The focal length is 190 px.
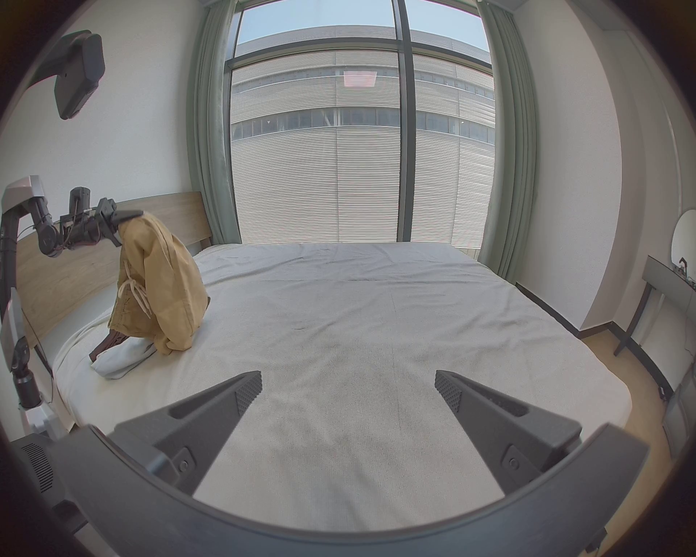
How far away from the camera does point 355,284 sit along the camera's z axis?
0.74m

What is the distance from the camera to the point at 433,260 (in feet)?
3.29

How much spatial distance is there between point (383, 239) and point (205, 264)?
131.8cm

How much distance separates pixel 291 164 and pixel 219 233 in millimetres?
811

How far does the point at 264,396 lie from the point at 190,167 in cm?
177.7

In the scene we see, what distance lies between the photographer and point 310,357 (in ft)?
1.34

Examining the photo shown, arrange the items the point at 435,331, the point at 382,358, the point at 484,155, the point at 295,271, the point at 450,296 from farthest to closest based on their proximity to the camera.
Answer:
the point at 484,155 > the point at 295,271 > the point at 450,296 > the point at 435,331 > the point at 382,358

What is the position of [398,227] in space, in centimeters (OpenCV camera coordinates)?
(40.8, -41.3, 145.1)

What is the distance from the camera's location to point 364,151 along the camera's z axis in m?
1.26

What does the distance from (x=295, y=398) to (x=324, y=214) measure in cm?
135.8

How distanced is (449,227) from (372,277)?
100.4 cm

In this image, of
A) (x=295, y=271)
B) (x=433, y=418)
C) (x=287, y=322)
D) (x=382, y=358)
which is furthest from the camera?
(x=295, y=271)

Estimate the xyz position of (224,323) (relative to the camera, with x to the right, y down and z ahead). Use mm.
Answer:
(-383, 137, 512)

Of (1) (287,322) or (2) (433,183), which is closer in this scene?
(1) (287,322)

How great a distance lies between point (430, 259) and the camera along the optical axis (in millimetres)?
1015

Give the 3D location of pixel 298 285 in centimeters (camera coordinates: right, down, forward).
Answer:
(-19.7, 2.8, 73.7)

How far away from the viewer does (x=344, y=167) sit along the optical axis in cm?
131.2

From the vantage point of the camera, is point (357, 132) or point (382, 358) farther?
point (357, 132)

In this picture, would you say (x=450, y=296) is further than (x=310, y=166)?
No

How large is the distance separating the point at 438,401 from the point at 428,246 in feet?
3.86

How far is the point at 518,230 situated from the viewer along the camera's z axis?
118.8cm

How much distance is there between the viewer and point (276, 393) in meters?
0.32

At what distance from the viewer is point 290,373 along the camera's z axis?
0.37m
